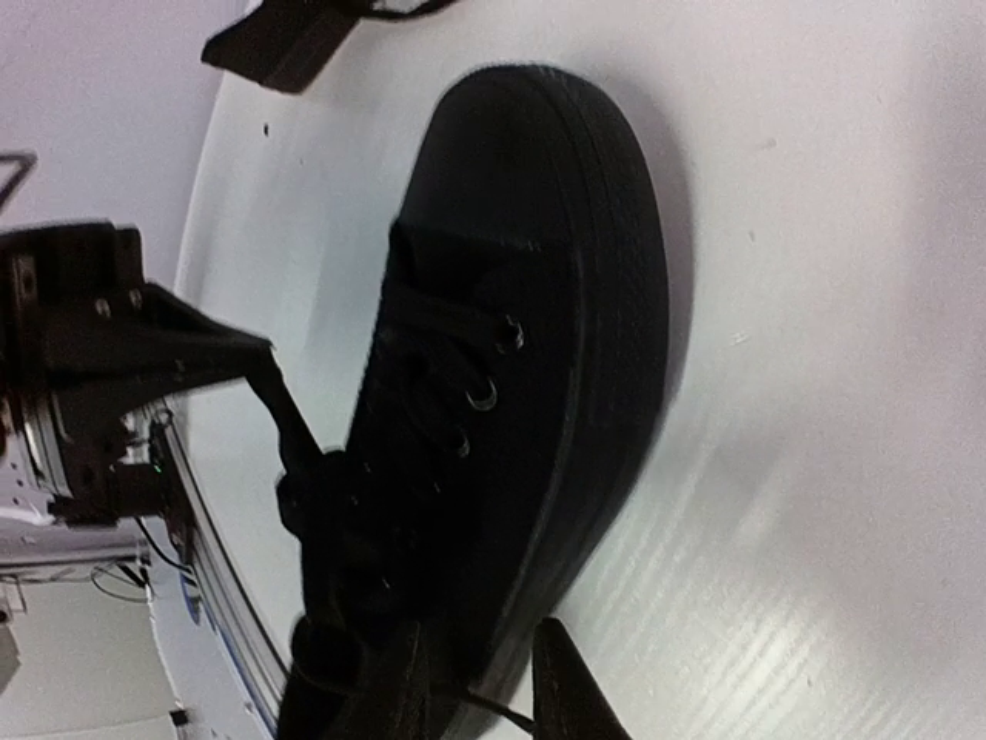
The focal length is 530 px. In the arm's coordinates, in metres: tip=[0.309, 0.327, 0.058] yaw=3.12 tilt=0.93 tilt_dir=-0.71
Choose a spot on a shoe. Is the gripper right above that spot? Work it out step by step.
Shoe: at (509, 404)
Where the gripper would land: (647, 564)
Gap right in the picture ≈ -0.018 m
Gap up in the picture ≈ 0.046 m
Picture right, in the arm's axes = (cos(yaw), sin(yaw)) = (cos(3.12), sin(3.12)) = (-1.000, 0.022)
Picture up, in the arm's axes = (-sin(yaw), cos(yaw)) = (-0.022, -1.000)
Move = gap right × picture right + gap up × picture up = -0.018 × (-1.000, 0.022) + 0.046 × (-0.022, -1.000) = (0.017, -0.046) m
Goal = tip + move = (0.309, 0.327) + (0.017, -0.046) = (0.326, 0.281) m
Distance to move = √(0.017² + (-0.046)²) = 0.049 m
Lined up (within 0.02 m)? 0.049 ≥ 0.02, so no
